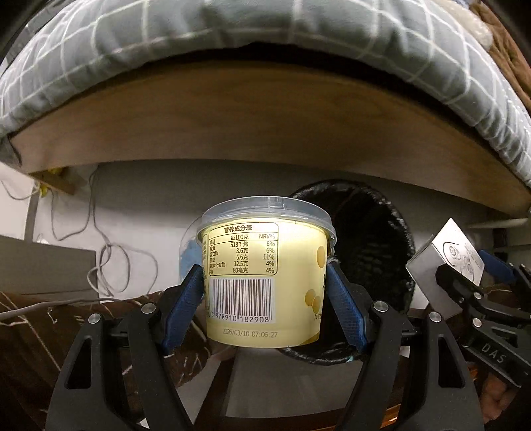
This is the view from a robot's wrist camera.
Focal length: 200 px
Operator: Looking at the yellow cup, how wide is it?
A) 6.1 centimeters
B) 3.4 centimeters
Robot: A
Operator: The yellow cup — depth?
A) 85.9 centimeters
B) 8.8 centimeters
C) 18.8 centimeters
D) 40.2 centimeters
Robot: B
